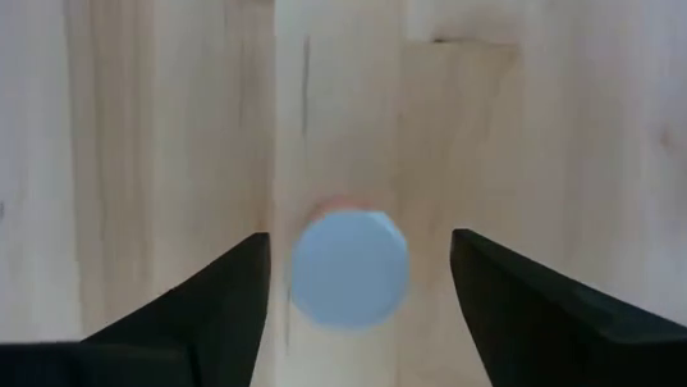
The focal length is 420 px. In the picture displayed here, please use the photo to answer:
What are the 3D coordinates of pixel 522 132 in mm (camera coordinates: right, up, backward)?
(64, 22, -150)

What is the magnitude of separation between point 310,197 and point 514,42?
0.091m

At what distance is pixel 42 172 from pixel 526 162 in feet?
0.566

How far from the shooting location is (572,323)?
0.210ft

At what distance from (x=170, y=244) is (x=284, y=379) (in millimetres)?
63

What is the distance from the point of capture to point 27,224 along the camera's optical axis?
0.477 ft

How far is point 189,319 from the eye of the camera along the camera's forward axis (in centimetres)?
6.5

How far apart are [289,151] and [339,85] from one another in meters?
0.029

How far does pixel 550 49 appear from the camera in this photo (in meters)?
0.149

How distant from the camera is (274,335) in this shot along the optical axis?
15.1 cm

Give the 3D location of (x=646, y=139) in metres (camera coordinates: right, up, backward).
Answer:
(0.109, 0.020, -0.152)

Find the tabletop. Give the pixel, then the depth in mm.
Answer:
(154, 95), 145 mm

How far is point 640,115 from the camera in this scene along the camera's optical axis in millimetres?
152

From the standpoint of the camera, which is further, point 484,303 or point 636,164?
point 636,164

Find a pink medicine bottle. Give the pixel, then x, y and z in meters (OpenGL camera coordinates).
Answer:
(349,269), at (0.001, -0.016, -0.089)

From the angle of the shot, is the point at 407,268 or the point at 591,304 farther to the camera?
the point at 407,268

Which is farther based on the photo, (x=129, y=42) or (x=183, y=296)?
(x=129, y=42)

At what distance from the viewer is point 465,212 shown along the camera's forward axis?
0.151 m

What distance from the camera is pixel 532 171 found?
0.151m
